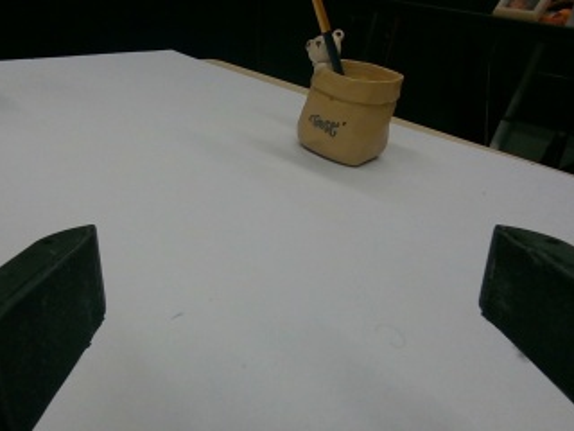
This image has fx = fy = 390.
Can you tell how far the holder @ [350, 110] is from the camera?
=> 0.331 m.
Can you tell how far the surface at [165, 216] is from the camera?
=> 0.254 m.
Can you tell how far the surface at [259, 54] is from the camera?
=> 1.751 m.
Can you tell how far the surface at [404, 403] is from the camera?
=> 0.165 m.
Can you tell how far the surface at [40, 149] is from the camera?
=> 0.309 m.
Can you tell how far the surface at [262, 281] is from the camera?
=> 0.215 m.
